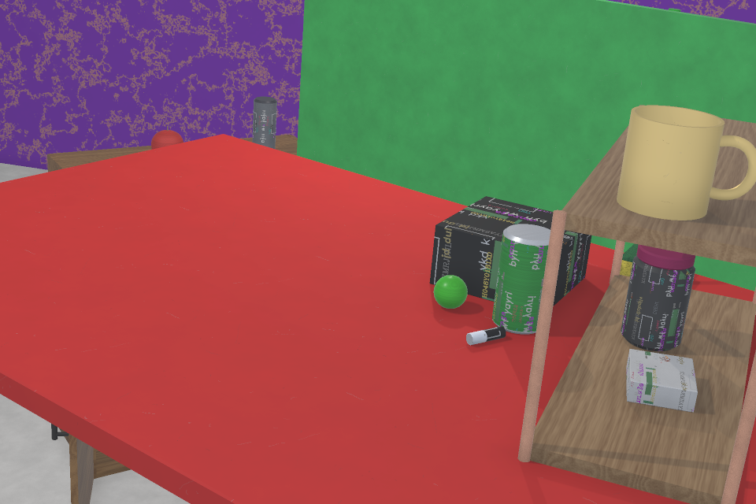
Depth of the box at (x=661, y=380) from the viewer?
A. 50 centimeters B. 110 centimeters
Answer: B.
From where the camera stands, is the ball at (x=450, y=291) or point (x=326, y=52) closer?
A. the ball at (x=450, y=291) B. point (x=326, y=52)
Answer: A.
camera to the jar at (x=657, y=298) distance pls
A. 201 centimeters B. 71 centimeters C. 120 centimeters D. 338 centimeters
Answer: C.
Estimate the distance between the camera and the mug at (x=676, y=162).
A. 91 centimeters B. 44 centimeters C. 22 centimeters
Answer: A.
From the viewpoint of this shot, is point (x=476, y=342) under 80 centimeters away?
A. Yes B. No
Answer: B.
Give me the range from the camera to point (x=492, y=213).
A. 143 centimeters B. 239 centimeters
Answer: A.
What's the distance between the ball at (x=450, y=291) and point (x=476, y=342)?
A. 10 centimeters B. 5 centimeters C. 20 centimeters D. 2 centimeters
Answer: A.
